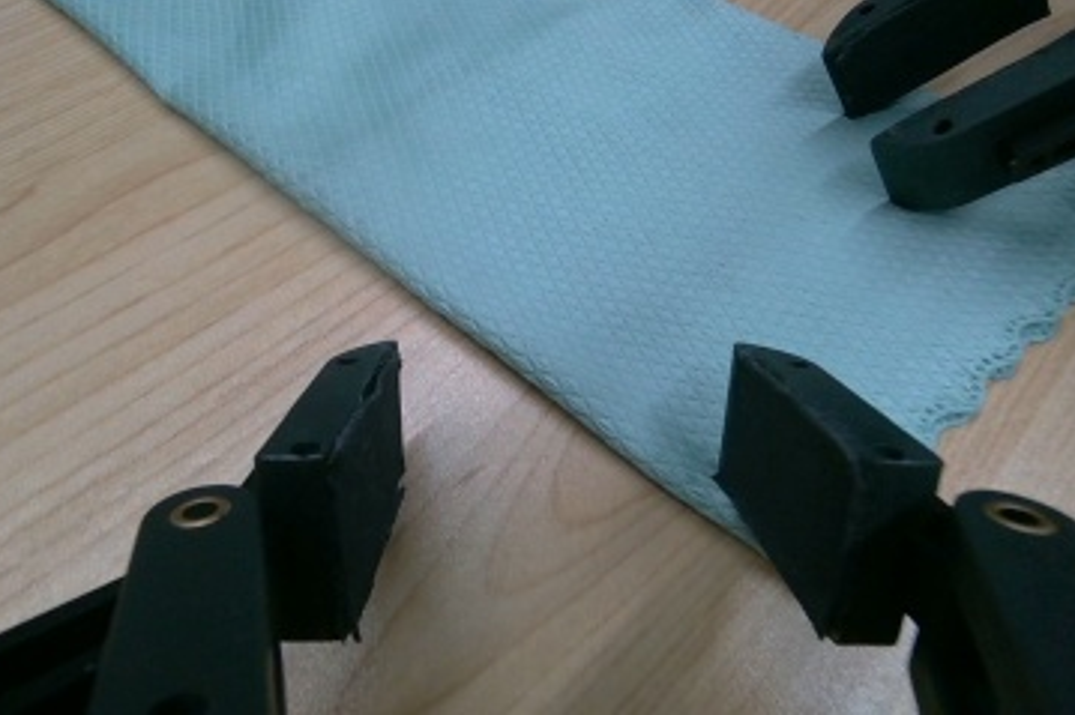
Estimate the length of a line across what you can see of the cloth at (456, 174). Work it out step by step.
Actual size ≈ 20.5 cm
Edges: (125, 62), (1012, 364)
Size in pixels = sqrt((1012 - 125)^2 + (364 - 62)^2) = 937 px
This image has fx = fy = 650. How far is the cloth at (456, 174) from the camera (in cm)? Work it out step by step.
Depth = focal length * actual size / size in pixels = 650 * 20.5 / 937 = 14.2 cm
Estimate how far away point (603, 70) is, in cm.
15.9
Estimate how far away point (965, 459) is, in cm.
10.9
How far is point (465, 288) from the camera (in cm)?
12.5
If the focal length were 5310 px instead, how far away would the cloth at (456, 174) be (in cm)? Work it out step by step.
Depth = focal length * actual size / size in pixels = 5310 * 20.5 / 937 = 116.2 cm
